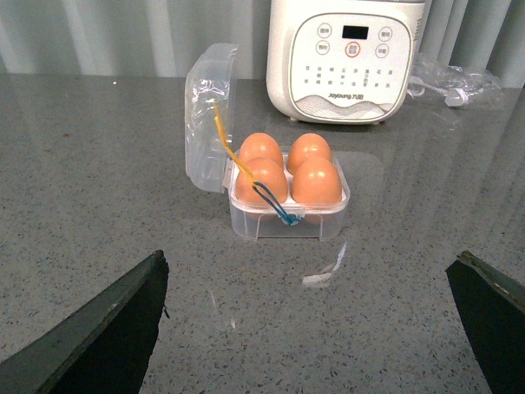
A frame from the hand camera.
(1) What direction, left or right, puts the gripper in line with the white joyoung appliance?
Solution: right
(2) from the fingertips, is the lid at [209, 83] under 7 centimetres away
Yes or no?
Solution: no
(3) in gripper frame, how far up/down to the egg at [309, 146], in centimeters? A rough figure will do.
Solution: down by 5 centimetres
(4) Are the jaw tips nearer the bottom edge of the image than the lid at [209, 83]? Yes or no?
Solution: yes
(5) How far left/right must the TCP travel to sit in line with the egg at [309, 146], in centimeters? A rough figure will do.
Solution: right by 2 centimetres
